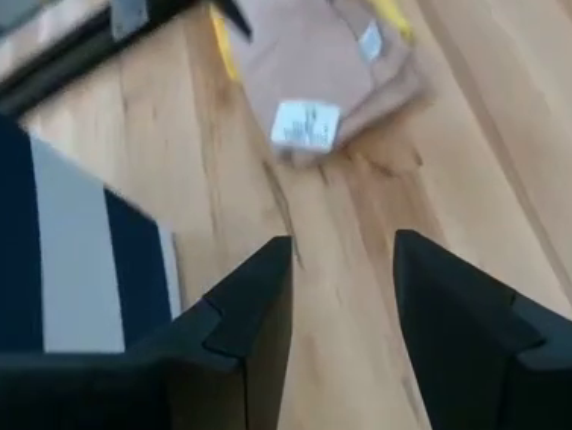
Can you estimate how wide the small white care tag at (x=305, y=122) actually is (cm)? I'd estimate 5.0 centimetres.
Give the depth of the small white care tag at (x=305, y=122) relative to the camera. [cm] It's about 37.4 centimetres away.
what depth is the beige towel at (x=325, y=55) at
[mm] The camera is 390 millimetres from the beige towel at (x=325, y=55).
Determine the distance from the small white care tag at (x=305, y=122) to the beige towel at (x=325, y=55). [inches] roughly 2.3 inches
